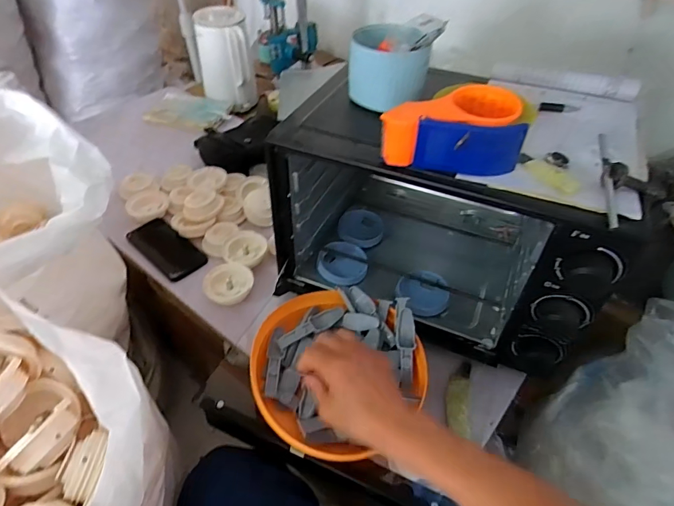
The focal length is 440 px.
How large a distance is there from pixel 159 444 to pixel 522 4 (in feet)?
4.111

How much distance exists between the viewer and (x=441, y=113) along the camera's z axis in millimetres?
464

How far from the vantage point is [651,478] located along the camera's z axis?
1.541 ft

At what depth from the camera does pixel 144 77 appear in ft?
5.286

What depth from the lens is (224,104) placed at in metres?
1.194

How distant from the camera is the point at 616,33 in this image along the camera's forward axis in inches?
37.95

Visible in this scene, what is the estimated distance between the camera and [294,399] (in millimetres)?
530

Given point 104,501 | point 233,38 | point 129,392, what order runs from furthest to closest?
1. point 233,38
2. point 129,392
3. point 104,501

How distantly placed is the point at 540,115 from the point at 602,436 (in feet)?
1.314

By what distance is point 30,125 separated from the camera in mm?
646

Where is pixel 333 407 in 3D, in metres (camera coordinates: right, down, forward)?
(-0.003, 0.142, 0.401)

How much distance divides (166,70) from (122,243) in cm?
131.7

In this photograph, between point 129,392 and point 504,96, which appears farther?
point 504,96

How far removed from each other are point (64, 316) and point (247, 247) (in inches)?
11.57

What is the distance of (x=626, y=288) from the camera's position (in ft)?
3.001

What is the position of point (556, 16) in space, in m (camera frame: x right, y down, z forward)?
(0.528, -0.568, 1.048)

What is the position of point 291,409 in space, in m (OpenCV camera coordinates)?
(-0.055, 0.189, 0.525)

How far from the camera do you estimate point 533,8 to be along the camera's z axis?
3.583 ft

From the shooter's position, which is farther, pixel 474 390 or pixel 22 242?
pixel 474 390

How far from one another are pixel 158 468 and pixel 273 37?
38.67 inches

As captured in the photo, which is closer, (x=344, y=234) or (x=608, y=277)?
(x=608, y=277)

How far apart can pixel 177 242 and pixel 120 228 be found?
0.344ft

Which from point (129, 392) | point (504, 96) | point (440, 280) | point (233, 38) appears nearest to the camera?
point (129, 392)
